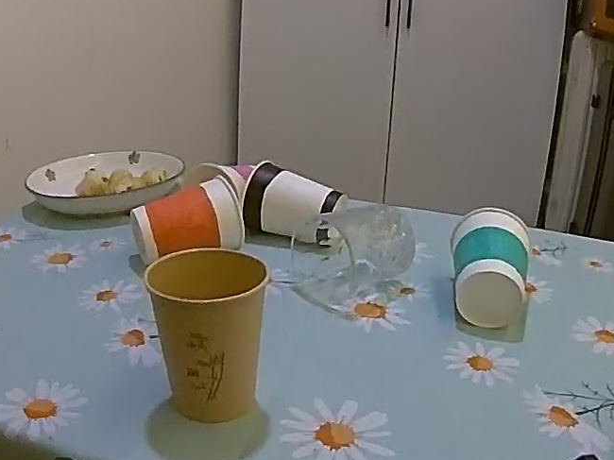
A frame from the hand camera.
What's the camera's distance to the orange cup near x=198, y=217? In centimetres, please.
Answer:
51.0 cm.
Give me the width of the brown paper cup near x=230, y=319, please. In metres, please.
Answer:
Best guess: 0.058 m.
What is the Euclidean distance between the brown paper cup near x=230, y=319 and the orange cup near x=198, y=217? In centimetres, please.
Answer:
Around 23.3 cm.
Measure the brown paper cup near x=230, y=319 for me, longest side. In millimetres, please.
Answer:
104 mm, roughly.
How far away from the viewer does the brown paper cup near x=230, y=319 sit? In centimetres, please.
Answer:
Around 30.3 cm.
